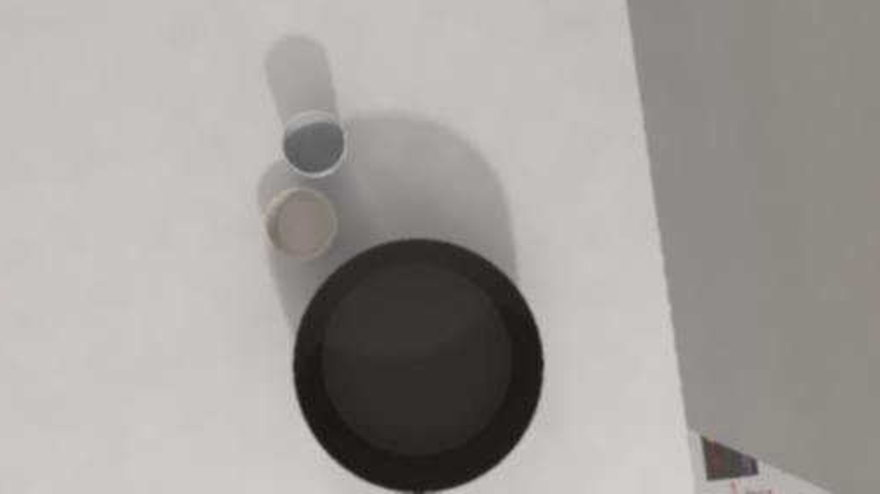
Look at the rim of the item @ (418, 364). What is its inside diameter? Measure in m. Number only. 0.246
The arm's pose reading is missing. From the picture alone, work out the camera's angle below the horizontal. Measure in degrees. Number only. 86
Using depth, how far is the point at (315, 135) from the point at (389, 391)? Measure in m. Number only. 0.294
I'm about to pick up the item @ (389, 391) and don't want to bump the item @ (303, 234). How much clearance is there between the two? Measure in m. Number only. 0.035
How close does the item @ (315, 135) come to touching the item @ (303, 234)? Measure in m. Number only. 0.013
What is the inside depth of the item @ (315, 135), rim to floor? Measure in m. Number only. 0.062
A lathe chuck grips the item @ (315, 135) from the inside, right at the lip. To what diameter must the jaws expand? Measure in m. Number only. 0.066
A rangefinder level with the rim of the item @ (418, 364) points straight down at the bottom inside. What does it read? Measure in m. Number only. 0.099
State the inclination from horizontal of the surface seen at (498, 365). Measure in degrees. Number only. 0
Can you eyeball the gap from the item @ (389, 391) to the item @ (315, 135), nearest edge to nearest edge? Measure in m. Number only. 0.095
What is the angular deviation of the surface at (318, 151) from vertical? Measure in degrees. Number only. 90
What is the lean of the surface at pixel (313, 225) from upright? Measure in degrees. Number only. 90
